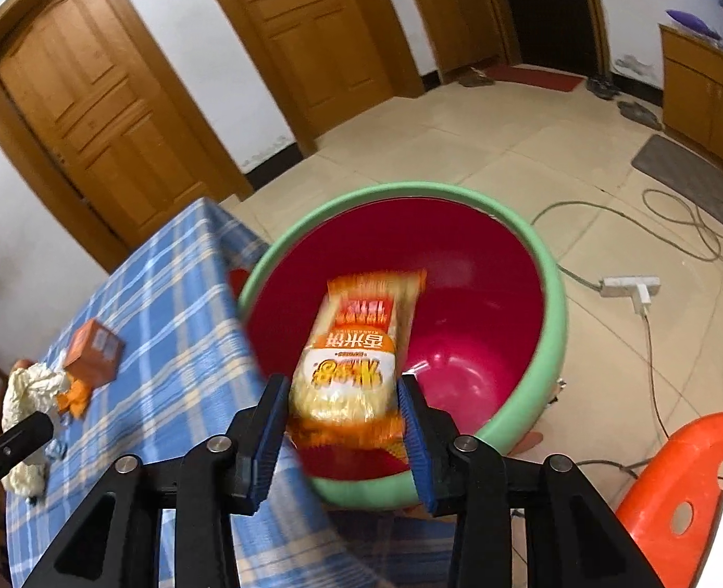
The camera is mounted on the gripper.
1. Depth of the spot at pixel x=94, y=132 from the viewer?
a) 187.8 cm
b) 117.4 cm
b
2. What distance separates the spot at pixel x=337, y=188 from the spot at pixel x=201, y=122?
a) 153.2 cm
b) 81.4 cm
b
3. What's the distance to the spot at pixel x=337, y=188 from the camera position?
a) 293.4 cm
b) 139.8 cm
b
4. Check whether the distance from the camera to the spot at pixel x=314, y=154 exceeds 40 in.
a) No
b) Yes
b
